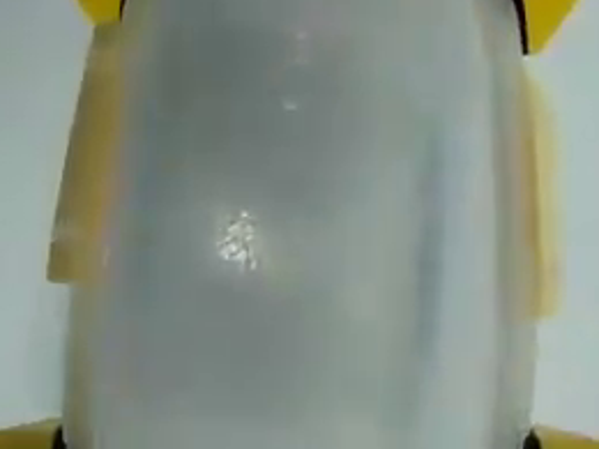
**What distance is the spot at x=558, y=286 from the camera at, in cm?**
18.6

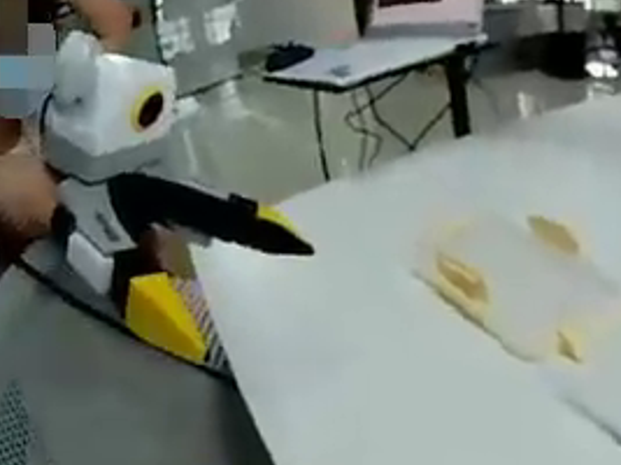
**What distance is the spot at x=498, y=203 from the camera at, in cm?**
49.3

